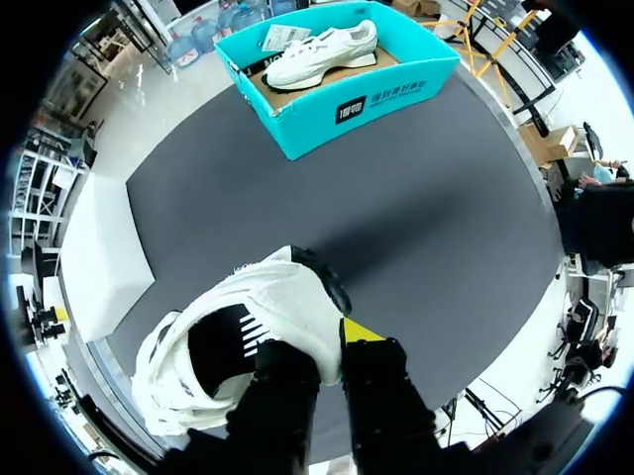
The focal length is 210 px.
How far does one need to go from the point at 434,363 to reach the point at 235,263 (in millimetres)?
466

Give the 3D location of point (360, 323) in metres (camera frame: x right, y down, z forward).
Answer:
(0.052, 0.146, 0.360)

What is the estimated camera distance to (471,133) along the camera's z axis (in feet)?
1.25

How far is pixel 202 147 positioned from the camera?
35.6 centimetres

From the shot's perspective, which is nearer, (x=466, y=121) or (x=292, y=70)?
(x=292, y=70)

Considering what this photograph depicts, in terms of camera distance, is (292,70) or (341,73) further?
(341,73)

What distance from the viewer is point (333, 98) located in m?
0.24

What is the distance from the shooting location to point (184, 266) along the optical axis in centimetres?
34.9

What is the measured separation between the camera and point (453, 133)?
1.241 feet

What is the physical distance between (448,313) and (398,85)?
1.474ft

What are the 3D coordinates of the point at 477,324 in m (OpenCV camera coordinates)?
(0.340, 0.188, 0.370)

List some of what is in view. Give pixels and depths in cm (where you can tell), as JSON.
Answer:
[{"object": "white sneaker", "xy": [268, 317]}, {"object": "teal shoebox", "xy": [396, 89], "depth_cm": 28.2}]

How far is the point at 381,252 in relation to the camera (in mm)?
365

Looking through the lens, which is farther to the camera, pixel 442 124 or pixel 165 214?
pixel 442 124

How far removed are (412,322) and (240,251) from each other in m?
0.35

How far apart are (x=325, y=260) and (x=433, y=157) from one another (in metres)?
0.31

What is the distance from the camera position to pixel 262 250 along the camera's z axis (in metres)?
0.36

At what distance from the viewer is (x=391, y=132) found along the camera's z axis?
372 mm
